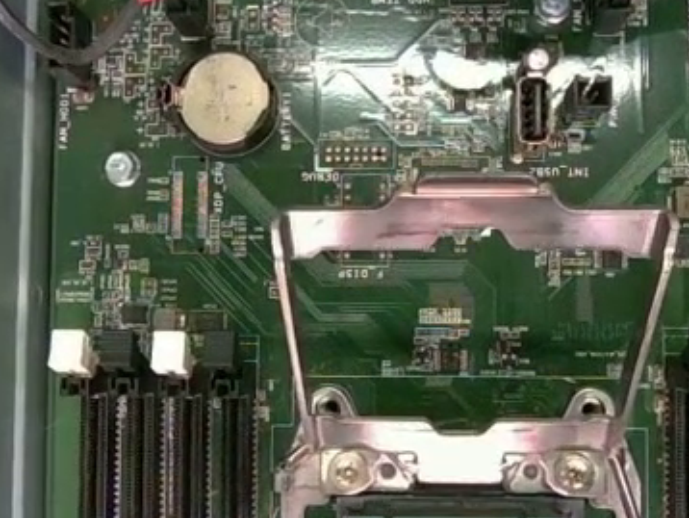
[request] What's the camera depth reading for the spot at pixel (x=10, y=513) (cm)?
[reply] 16.0 cm
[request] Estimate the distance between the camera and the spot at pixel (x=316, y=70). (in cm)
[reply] 17.1 cm
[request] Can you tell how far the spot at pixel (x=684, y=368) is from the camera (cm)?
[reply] 14.6 cm
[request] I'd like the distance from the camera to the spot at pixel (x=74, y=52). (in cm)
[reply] 16.1 cm
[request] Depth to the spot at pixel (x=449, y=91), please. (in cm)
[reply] 16.7 cm
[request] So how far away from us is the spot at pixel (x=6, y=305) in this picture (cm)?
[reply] 16.1 cm
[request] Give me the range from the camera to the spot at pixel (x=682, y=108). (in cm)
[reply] 16.1 cm
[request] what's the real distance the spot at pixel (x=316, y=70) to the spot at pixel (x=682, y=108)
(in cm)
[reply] 8.0 cm
